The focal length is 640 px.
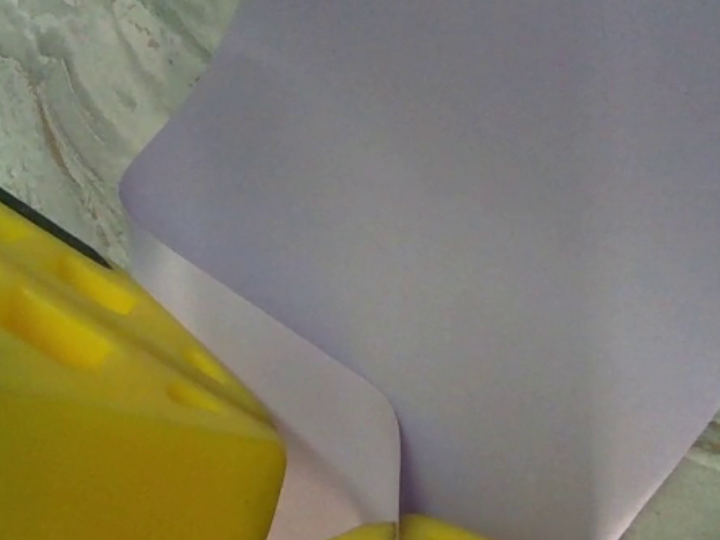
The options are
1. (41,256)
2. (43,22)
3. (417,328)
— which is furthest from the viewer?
(43,22)

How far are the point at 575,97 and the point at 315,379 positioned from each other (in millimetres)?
57

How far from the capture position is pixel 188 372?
70 millimetres

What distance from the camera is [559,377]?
84 mm

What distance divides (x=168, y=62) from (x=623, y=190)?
0.290 ft

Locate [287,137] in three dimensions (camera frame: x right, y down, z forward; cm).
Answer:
(-1.2, -2.2, 11.0)

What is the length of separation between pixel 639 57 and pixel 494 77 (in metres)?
0.020

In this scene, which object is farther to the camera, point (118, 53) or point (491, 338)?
point (118, 53)

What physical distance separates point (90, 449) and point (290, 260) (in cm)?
6.2

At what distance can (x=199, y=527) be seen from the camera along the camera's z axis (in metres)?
0.061

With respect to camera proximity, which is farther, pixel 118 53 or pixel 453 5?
pixel 118 53

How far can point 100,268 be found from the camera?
8.3 cm

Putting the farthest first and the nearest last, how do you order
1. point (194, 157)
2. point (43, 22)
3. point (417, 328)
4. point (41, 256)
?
point (43, 22) → point (194, 157) → point (417, 328) → point (41, 256)

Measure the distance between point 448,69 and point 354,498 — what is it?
6.6 centimetres

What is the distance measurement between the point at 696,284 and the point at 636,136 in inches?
0.80

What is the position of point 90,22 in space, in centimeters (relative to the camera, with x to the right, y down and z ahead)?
(-5.6, -5.2, 13.9)

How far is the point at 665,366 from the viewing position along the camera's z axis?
77 millimetres

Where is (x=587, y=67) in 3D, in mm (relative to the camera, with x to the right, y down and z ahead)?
(30, -27, 85)

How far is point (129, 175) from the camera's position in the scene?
0.427 ft

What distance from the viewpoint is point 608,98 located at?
8.3 cm

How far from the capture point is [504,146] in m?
0.090

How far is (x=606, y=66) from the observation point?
84mm

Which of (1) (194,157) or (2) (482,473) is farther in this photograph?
(1) (194,157)
